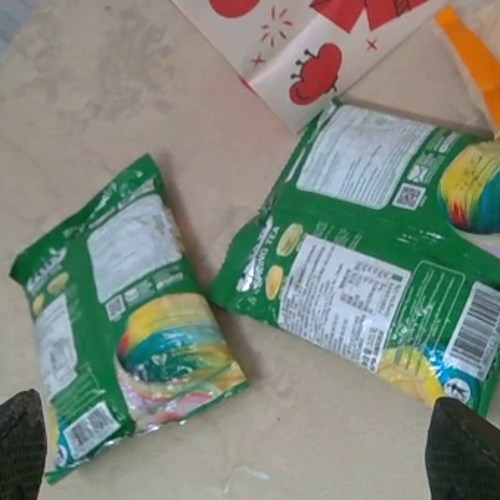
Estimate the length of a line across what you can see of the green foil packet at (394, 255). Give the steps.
True size ≈ 12.0 cm
Edges: (347, 358), (453, 129)
Size in the image = √((453 - 347)² + (358 - 129)²) = 252 px
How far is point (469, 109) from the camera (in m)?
0.299
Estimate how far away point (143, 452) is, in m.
0.327
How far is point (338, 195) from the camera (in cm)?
28.9
